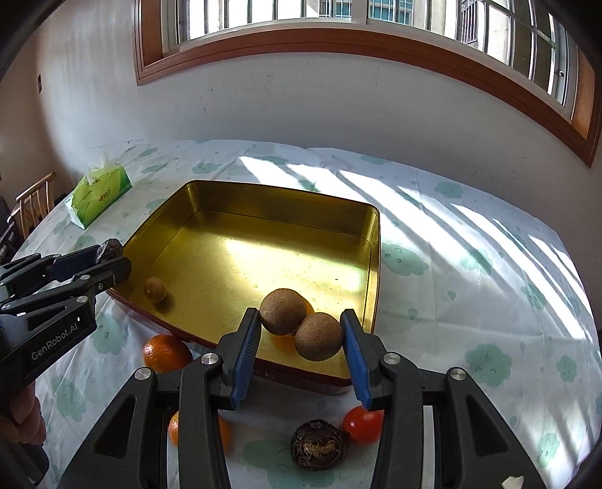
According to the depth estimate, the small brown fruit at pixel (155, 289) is nineteen centimetres from the camera.
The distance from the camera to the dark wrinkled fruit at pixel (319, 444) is eleven centimetres.
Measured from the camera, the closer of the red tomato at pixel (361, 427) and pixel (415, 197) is the red tomato at pixel (361, 427).
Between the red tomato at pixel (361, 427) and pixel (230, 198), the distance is twenty-seven centimetres.
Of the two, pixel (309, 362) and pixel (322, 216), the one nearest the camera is pixel (309, 362).
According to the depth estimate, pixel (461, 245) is twenty-six centimetres from the camera.
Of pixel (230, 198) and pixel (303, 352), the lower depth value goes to pixel (303, 352).
